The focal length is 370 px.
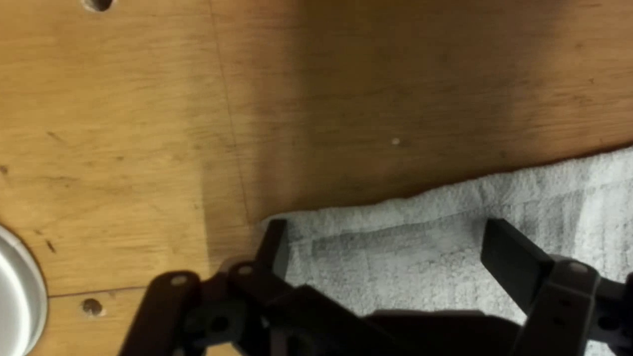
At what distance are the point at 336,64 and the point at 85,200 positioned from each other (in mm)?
120

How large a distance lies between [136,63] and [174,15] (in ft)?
0.078

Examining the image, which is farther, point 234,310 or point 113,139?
point 113,139

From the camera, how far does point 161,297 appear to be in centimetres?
9.8

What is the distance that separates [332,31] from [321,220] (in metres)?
0.076

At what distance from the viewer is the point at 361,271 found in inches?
6.40

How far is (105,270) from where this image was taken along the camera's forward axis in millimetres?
165

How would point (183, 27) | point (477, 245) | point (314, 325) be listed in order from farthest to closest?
point (477, 245)
point (183, 27)
point (314, 325)

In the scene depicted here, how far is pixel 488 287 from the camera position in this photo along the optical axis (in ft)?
0.539

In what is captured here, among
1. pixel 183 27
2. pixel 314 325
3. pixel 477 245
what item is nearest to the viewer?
pixel 314 325

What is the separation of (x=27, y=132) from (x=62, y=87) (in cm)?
2.5

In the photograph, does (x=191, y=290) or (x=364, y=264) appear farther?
(x=364, y=264)

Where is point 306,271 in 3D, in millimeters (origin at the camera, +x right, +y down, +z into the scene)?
(-4, 41, 162)

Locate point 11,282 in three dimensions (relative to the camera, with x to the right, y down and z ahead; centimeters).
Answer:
(-12.8, 4.4, 15.4)

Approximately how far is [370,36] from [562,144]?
88 mm

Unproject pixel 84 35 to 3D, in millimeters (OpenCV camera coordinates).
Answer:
(-87, -54, 138)

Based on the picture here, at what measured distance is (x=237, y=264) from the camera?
116 mm

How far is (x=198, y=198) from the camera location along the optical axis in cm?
15.5

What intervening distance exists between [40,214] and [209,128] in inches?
3.35

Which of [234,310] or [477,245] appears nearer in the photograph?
[234,310]

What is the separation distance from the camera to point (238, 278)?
0.358 ft

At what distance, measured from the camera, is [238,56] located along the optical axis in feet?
0.457

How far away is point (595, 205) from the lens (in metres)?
0.153
